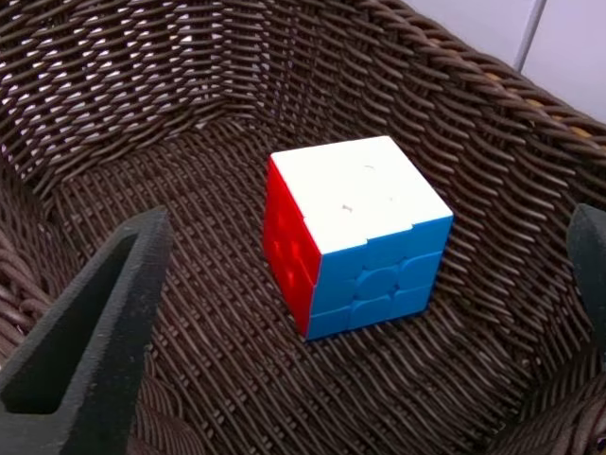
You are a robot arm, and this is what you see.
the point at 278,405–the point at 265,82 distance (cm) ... 22.5
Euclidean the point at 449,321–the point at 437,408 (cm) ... 5.3
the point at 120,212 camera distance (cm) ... 35.4
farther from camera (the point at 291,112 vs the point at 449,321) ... point at 291,112
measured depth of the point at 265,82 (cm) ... 41.4
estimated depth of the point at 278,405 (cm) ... 27.6
